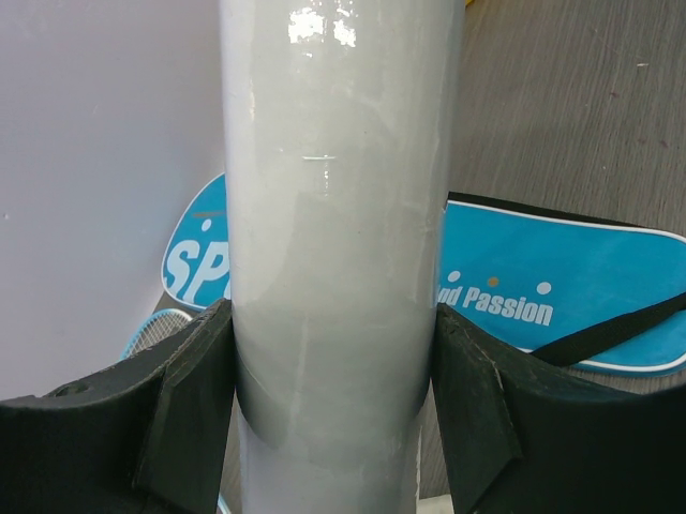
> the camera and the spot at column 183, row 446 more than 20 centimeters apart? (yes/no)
no
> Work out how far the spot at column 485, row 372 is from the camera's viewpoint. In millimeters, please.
88 millimeters
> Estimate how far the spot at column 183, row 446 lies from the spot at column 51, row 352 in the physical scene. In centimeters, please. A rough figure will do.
66 centimeters
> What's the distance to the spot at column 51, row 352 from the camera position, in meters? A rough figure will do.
0.61 meters
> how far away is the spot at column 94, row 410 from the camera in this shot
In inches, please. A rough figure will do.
2 inches
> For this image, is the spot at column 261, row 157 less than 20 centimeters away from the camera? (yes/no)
yes
